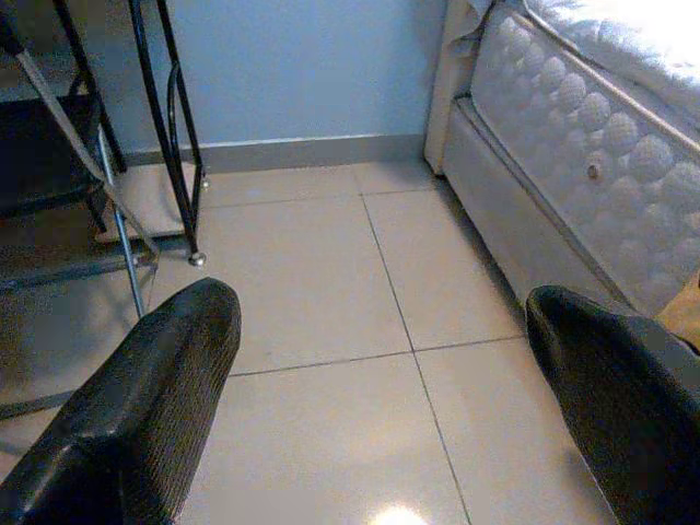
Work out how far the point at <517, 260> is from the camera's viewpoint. Looks like 90.4 cm.
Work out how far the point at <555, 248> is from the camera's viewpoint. Looks like 77.8 cm.
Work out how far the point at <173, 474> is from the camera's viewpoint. Looks like 6.6 cm.
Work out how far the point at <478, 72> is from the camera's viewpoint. Looks like 99.5 cm.
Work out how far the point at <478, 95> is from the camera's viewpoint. Looks like 100.5 cm.
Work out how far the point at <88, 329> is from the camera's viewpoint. Looks like 90.4 cm.
